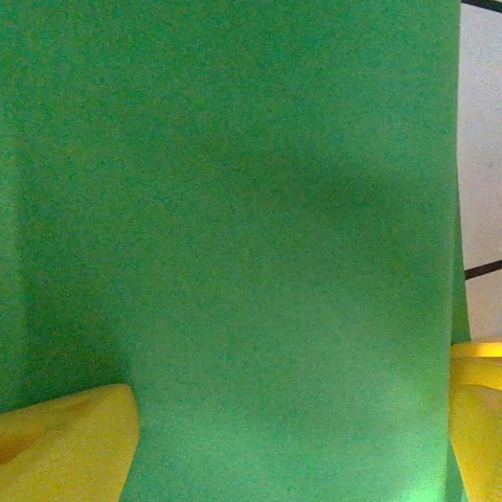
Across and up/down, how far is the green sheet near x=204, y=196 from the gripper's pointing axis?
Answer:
The in-plane displacement from the gripper axis to the green sheet near x=204, y=196 amounts to 1.9 centimeters to the left and 4.3 centimeters up.
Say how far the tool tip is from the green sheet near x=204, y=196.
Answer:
From the end effector fingertips to the green sheet it is 5.1 centimeters.
